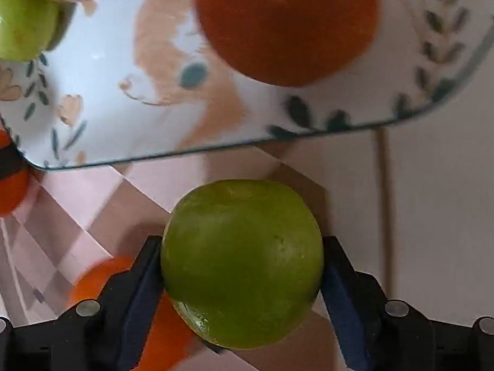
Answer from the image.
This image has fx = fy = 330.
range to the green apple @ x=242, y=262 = 88 millimeters.
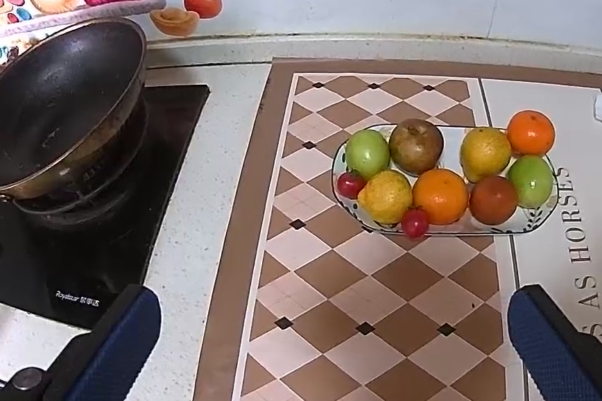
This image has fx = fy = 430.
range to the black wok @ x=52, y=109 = 550 millimeters.
